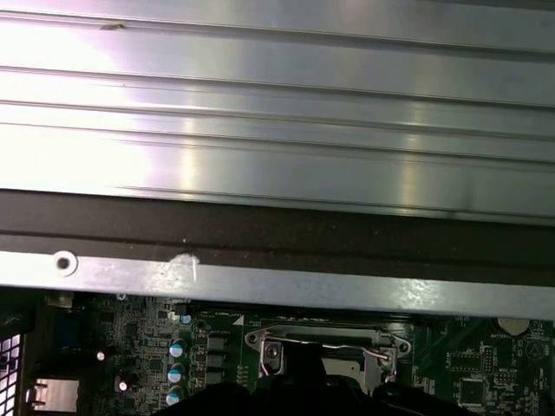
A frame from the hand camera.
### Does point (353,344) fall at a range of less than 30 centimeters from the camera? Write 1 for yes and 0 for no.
1

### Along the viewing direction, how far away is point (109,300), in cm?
21.0 centimeters

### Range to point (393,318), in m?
0.212 meters

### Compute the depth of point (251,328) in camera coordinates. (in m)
0.211 meters

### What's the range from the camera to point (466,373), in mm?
213 millimeters

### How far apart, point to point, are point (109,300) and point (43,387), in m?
0.053 meters

